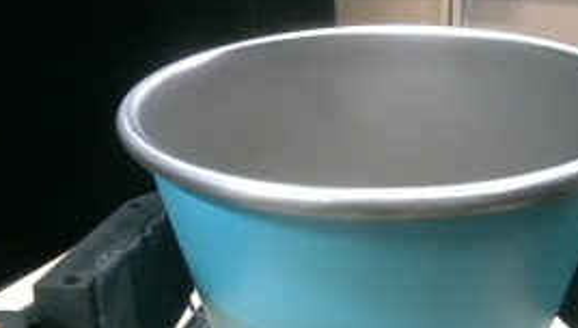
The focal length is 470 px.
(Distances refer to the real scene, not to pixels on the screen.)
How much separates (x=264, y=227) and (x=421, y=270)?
0.017 m

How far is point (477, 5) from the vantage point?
1384 mm

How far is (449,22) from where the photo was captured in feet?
4.817

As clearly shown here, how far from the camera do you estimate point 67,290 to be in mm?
62

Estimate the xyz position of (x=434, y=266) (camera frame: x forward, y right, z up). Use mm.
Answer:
(48, 15, -11)

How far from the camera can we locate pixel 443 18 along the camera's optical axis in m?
1.472

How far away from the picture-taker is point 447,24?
147.1 cm

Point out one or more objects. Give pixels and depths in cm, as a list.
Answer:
- blue tapered cup (376, 247): 4.7 cm

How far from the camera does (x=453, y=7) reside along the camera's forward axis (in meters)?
1.438

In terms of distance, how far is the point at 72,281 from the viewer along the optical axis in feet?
0.213

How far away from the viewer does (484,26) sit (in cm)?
139.9

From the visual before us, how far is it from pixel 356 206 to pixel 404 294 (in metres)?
0.013

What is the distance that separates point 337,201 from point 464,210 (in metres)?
0.012

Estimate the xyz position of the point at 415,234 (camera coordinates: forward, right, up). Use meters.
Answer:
(0.046, 0.013, -0.007)

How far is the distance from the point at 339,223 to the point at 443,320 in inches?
0.73
